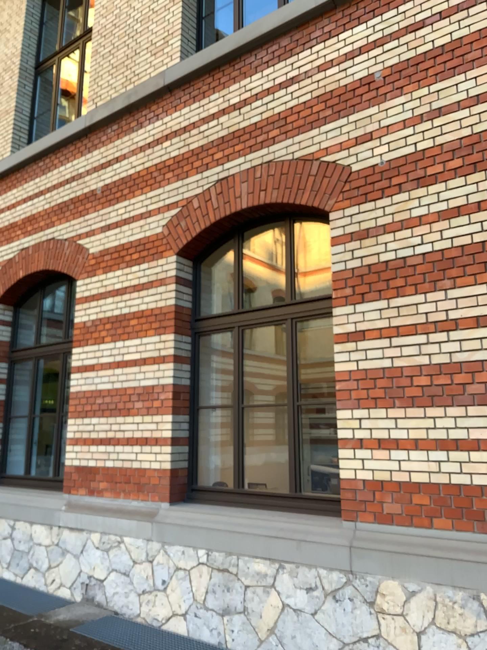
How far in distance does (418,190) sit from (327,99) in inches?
51.0

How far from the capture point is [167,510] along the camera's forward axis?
4773 mm

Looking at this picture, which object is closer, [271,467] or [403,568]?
[403,568]

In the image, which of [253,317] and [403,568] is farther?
[253,317]

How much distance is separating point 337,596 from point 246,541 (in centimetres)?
83

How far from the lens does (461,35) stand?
3.90 m

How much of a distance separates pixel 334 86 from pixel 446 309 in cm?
221

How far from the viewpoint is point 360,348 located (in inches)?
158

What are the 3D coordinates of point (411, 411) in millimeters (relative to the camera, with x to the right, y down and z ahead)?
(1151, 637, 3699)

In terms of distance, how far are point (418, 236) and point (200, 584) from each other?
323 cm

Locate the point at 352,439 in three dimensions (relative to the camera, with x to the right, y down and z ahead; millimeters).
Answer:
(800, 880, 3934)

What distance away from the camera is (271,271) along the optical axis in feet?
16.3

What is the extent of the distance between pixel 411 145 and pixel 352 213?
2.12ft

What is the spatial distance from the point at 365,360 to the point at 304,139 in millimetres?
2013

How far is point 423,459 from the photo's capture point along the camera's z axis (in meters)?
3.60

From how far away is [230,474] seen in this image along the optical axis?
15.7 ft

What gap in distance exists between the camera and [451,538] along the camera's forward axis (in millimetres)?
3338

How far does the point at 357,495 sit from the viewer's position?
3.84 meters

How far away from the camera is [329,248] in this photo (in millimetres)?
4301

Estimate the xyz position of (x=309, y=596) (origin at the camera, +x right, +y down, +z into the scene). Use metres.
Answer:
(0.47, 1.95, 3.80)
